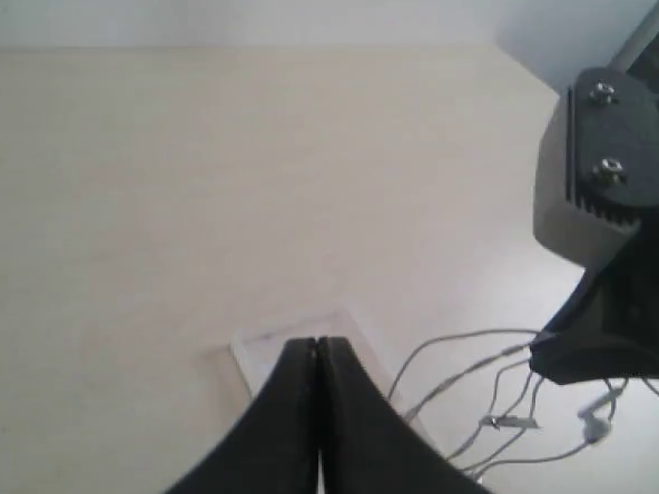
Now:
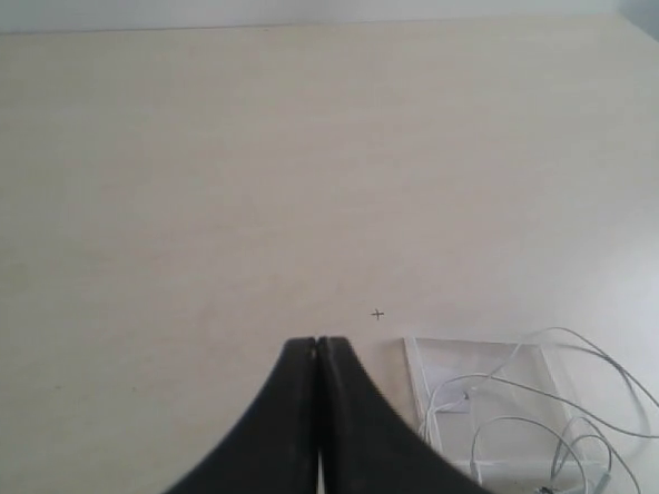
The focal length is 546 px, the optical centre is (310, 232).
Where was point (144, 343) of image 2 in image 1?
[18, 383]
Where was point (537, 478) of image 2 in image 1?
hidden
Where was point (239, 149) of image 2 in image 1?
[129, 173]
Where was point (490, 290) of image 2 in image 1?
[375, 310]
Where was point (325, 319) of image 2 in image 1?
[214, 347]
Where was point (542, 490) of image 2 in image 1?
out of view
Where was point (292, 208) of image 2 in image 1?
[183, 234]
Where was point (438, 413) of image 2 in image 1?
hidden
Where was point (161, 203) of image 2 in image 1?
[41, 231]
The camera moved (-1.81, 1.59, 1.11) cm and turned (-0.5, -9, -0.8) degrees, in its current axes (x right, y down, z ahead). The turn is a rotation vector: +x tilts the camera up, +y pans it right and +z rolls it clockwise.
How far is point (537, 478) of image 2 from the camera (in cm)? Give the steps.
Match in image 1: hidden, so can't triangulate
Estimated depth ≈ 33.7 cm
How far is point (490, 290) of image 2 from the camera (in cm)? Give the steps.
Match in image 1: (375, 310)
Lens distortion: small
Corrected for the turn = (375, 310) rotated by (0.5, 9, 0.8) degrees = (463, 309)
Parallax in x = 463 - 490 = -27 px
Pixels from centre = 463 - 310 = 153 px
Depth = (focal length × move right - pixels from centre × move ahead) / parallax = (546 × (-1.81) - 153 × 1.11) / (-27) = (-988.26 - 169.83) / (-27) = -1158.09 / (-27) = 42.9 cm
